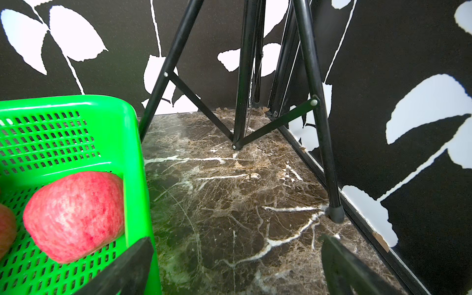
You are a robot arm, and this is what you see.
Taken left-right from the claw, the green basket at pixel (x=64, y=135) is located 24 centimetres left.
The red apple at pixel (x=74, y=211) lies roughly 14 centimetres from the fingertips.
Moving straight along its axis, the tool tip reaches the level of the green basket after 15 centimetres.
